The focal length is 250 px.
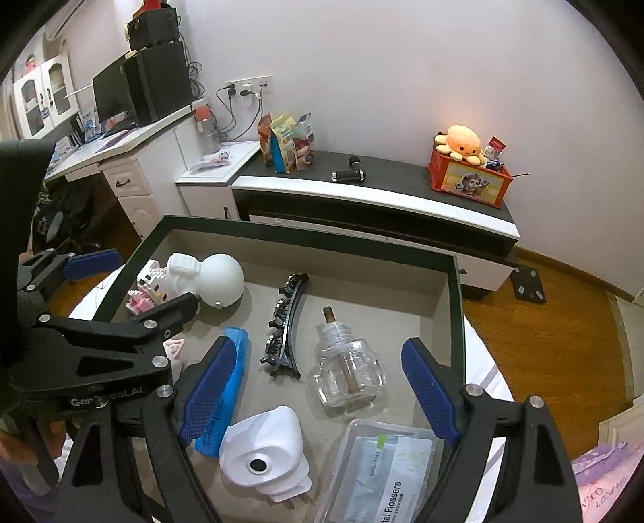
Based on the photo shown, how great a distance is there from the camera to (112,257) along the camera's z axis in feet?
0.50

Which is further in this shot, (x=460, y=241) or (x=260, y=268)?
(x=460, y=241)

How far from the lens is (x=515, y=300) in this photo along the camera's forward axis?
98.5 centimetres

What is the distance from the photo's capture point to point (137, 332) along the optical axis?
0.296 feet

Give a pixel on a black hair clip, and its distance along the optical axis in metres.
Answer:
(287, 326), 0.190 metres

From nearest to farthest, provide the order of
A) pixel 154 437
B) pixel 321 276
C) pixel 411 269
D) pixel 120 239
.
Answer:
pixel 154 437, pixel 411 269, pixel 321 276, pixel 120 239

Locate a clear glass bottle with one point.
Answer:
[348, 372]

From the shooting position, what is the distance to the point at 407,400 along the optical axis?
6.29 inches

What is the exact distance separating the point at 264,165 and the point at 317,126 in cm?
30.4

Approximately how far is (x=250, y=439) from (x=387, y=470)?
0.263 feet

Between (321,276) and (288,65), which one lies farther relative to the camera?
(288,65)

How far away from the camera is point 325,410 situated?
6.29 inches

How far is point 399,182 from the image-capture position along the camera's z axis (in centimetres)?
89.6

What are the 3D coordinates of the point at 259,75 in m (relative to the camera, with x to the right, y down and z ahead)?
(-0.258, -0.899, 0.818)

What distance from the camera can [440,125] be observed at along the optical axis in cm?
82.1

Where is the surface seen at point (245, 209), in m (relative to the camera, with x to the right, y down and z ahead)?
(-0.307, -0.286, 1.012)

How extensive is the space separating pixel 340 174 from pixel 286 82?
51.7 centimetres

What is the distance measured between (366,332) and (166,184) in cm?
108.5

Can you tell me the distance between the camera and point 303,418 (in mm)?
156
